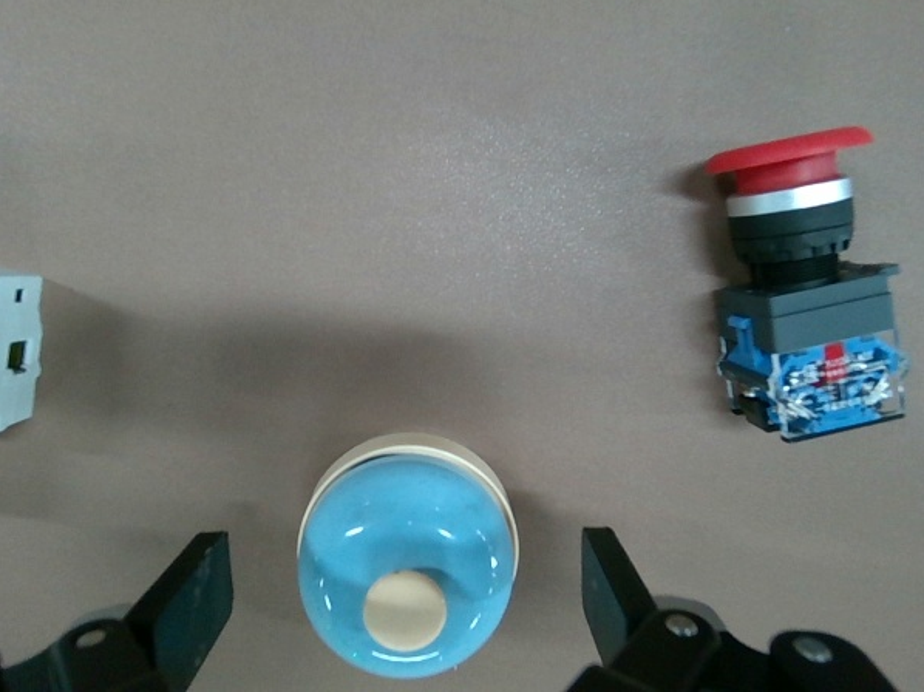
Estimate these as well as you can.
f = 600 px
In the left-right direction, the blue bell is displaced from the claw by 2 mm right.
